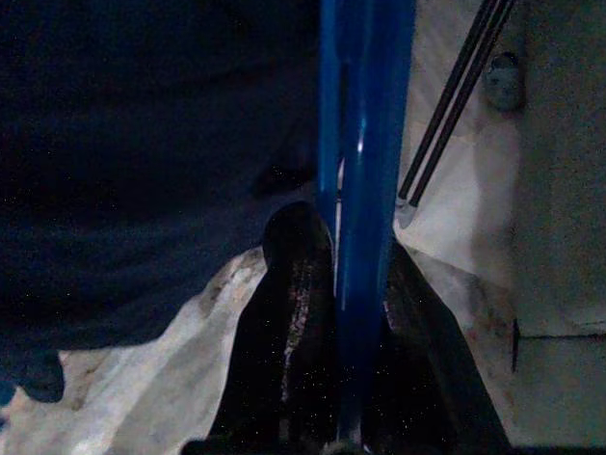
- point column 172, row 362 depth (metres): 0.736
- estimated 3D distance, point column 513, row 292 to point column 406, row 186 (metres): 0.324
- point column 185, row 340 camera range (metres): 0.750
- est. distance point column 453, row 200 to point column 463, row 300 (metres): 0.220
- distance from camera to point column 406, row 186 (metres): 0.759
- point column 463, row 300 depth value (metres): 0.800
